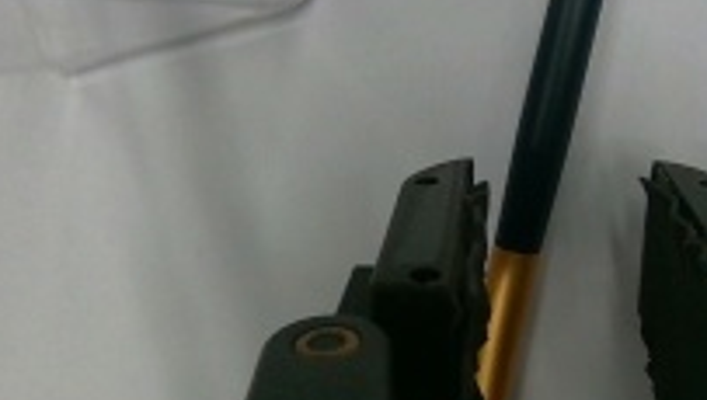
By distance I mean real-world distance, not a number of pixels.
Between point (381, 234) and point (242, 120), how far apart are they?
3.2 cm

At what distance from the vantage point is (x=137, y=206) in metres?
0.150

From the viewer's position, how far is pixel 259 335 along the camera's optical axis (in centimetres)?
14.5

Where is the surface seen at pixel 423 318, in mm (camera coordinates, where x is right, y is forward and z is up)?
(7, 72, -11)

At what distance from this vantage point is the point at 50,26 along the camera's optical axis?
14.9 centimetres

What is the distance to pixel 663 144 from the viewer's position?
0.352 ft

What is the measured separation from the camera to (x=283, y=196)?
136 mm

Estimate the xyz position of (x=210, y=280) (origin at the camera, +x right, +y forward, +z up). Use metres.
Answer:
(-0.025, 0.146, -0.015)

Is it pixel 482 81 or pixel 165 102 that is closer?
pixel 482 81

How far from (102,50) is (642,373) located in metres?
0.110

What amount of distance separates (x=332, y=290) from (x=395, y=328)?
0.064 m

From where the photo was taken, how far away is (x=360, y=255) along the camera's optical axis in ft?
0.433

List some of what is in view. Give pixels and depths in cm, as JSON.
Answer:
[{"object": "pencil", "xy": [562, 81], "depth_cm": 10.8}]

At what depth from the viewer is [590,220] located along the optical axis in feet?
0.375

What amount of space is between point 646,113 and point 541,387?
0.049 meters

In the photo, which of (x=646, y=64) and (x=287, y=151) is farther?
(x=287, y=151)

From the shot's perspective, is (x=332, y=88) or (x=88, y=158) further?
(x=88, y=158)

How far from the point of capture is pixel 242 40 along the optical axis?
5.26 inches
